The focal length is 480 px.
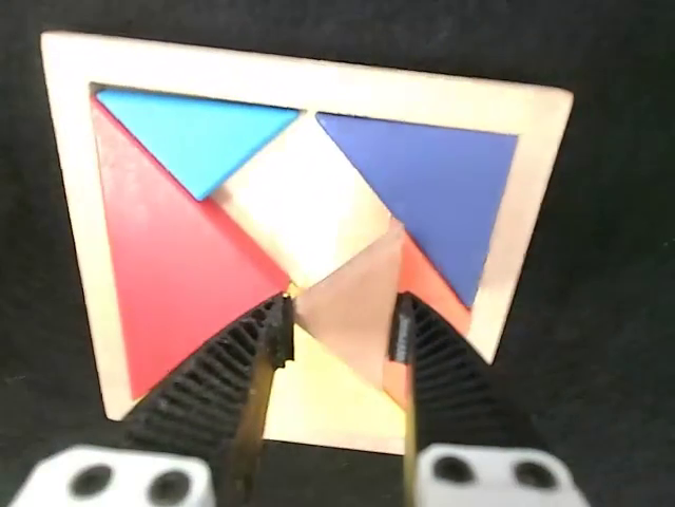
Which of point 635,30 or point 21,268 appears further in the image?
point 21,268

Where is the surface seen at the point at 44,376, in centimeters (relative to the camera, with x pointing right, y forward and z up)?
(-9.5, 15.9, -4.3)

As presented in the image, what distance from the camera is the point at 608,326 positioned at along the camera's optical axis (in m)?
0.14

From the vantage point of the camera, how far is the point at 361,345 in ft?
0.40

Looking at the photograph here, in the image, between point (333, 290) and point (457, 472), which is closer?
point (457, 472)

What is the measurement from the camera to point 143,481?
72 millimetres

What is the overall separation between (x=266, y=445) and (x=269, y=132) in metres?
0.11

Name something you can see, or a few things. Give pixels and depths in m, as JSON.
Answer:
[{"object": "large red triangle", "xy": [173, 274], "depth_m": 0.134}, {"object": "square wooden tray", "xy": [315, 76], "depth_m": 0.112}, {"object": "pale pink triangle", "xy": [352, 313], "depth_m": 0.116}, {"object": "light blue triangle", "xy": [195, 133], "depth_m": 0.118}, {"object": "dark blue triangle", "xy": [437, 185], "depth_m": 0.120}]

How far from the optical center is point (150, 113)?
0.381ft

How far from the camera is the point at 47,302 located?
0.15 m

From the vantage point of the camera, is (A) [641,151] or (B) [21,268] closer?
(A) [641,151]

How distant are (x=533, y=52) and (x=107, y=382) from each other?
152 millimetres

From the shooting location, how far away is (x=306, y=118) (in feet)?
0.39

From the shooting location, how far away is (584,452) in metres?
0.17

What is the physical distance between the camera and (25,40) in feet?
0.37

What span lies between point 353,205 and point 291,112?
0.096 ft

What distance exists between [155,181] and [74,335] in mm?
64

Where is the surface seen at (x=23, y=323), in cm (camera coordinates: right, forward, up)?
(-9.6, 15.0, -2.4)
